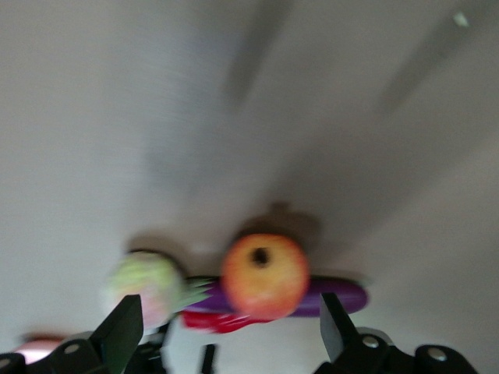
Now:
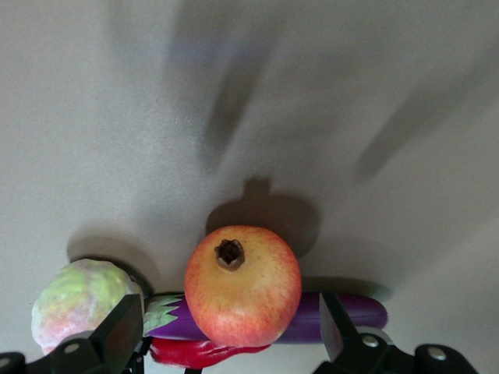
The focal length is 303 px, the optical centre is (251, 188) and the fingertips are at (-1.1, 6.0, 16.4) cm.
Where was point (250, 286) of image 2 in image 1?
[274, 279]
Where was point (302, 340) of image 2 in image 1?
[303, 315]
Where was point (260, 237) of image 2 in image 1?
[280, 244]
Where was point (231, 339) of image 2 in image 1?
[258, 314]
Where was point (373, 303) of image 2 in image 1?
[359, 288]
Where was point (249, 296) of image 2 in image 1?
[272, 286]
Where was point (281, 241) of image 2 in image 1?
[295, 247]
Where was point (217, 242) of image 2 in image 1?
[250, 248]
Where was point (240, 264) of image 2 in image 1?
[266, 264]
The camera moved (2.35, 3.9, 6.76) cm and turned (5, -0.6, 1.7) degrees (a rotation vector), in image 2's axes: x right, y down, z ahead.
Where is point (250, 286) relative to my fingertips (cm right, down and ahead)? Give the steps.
Same point in image 1: (274, 279)
Lens distortion: small
Corrected for the turn = (274, 279) rotated by (-5, 0.6, -1.7) degrees = (281, 308)
Parallax in x = 281 - 250 = 31 px
Pixels from centre = 281 - 251 = 30 px
Depth = (focal length * move right - pixels from centre * move ahead) / parallax = (303 * 2.35 - 30 * 6.76) / 31 = (712.05 - 202.8) / 31 = 509.25 / 31 = 16.4 cm
Right of the camera = (x - centre x) * depth / focal length = (250 - 251) * 16.4 / 303 = -0.1 cm
Down from the camera = (y - centre y) * depth / focal length = (286 - 188) * 16.4 / 303 = 5.3 cm
From the fingertips = (right, down, depth) - fingertips = (-0.1, 5.3, 16.4) - (-1.1, 6.0, 16.4) = (1.0, -0.7, 0.0) cm
Is that point where the fingertips would close? yes
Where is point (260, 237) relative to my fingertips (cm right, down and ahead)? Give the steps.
Same point in image 1: (280, 244)
Lens distortion: small
Corrected for the turn = (280, 244) rotated by (-5, 0.6, -1.7) degrees = (286, 271)
Parallax in y = 271 - 237 = 34 px
Pixels from centre = 271 - 188 = 83 px
Depth = (focal length * move down - pixels from centre * move ahead) / parallax = (303 * 3.9 - 83 * 6.76) / 34 = (1181.7 - 561.08) / 34 = 620.62 / 34 = 18.3 cm
Right of the camera = (x - centre x) * depth / focal length = (260 - 251) * 18.3 / 303 = 0.5 cm
Down from the camera = (y - centre y) * depth / focal length = (237 - 188) * 18.3 / 303 = 3.0 cm
From the fingertips = (right, down, depth) - fingertips = (0.5, 3.0, 18.3) - (-1.1, 6.0, 16.4) = (1.6, -3.0, 1.9) cm
Is that point where the fingertips would close? no
